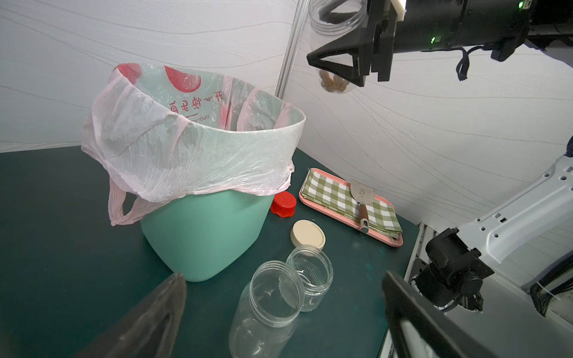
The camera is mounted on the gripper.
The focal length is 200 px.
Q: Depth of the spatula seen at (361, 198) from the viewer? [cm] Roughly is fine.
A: 66 cm
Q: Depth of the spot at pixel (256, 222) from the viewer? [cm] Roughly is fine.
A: 35 cm
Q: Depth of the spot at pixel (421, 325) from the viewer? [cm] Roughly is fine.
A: 7 cm
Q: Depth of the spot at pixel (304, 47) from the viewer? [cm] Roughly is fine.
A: 83 cm
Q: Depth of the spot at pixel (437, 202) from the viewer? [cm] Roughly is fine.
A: 64 cm
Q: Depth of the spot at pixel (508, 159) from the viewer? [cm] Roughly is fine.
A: 53 cm
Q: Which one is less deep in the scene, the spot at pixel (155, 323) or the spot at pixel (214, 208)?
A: the spot at pixel (155, 323)
